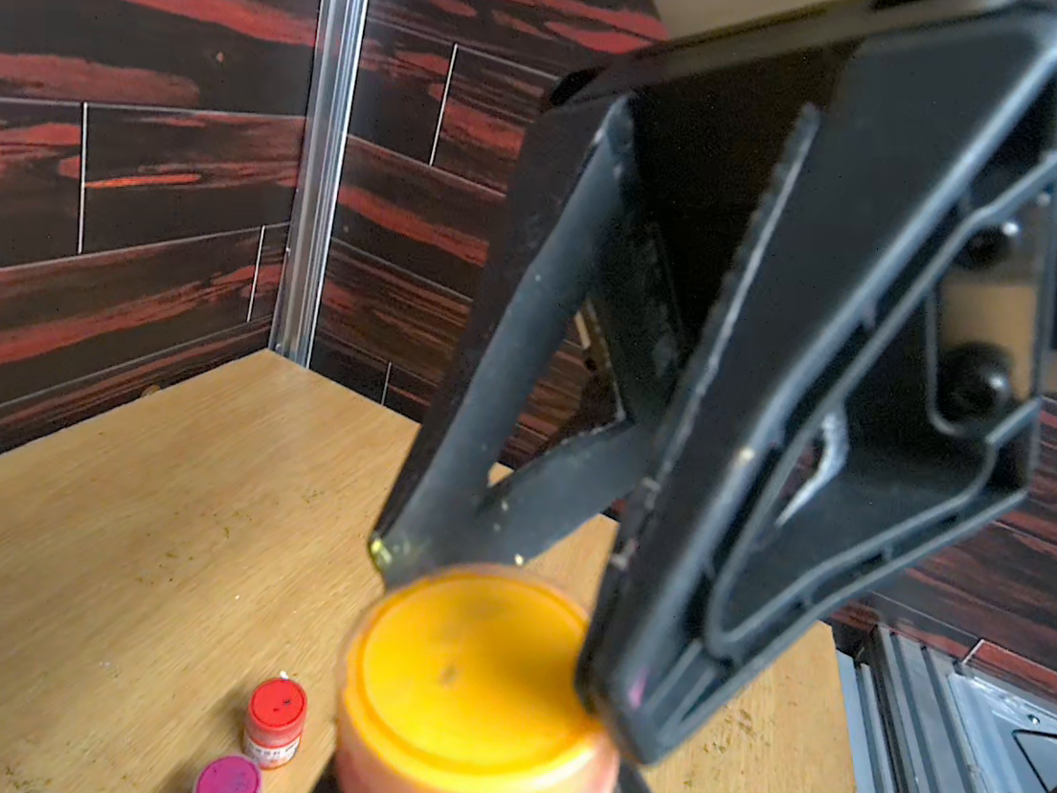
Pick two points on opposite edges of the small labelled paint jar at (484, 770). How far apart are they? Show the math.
Physical size ≈ 3.0 cm
Edges: (338, 770), (617, 770)
Size in the image = 617 − 338 = 279 px
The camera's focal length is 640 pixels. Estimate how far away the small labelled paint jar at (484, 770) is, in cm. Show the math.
Distance from the camera = focal length × physical size / size in the image = 640 × 3.0 / 279 = 6.9 cm
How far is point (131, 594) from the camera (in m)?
0.44
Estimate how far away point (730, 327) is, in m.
0.08
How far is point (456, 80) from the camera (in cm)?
64.6
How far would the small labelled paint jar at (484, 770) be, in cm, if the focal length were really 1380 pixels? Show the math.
Distance from the camera = focal length × physical size / size in the image = 1380 × 3.0 / 279 = 14.8 cm
